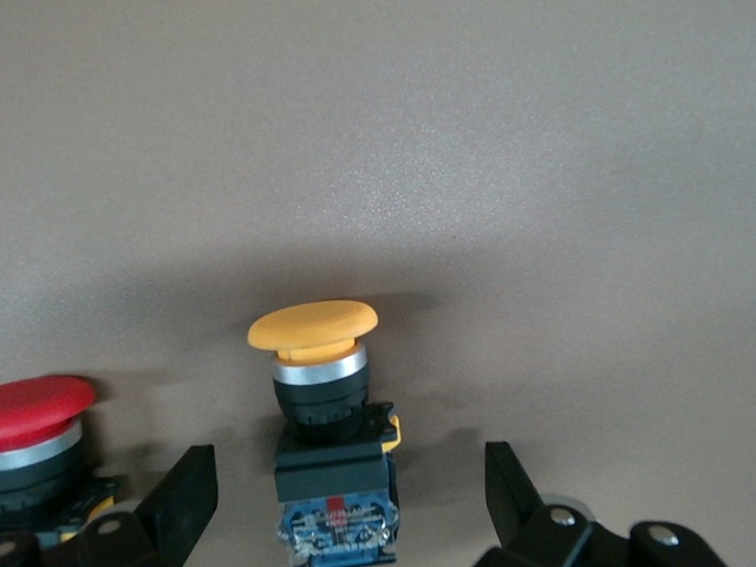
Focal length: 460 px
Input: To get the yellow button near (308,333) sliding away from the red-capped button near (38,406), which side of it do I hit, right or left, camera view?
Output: Left
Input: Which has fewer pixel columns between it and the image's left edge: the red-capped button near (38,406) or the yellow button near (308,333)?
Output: The red-capped button
